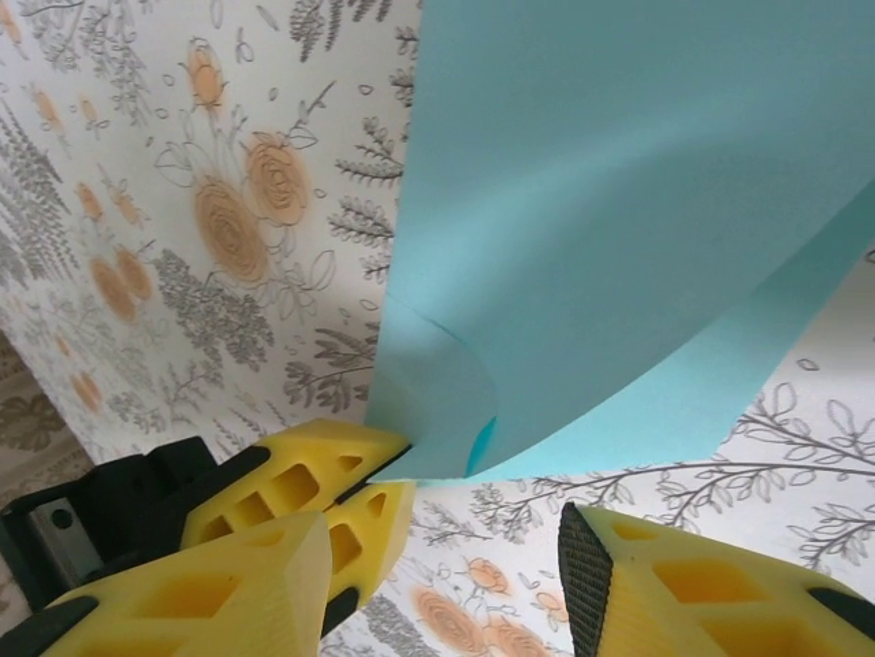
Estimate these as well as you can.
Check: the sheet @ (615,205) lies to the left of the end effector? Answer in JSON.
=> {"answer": false}
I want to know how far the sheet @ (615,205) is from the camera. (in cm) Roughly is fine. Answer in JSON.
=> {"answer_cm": 11}
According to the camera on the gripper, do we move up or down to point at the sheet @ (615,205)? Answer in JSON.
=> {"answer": "up"}
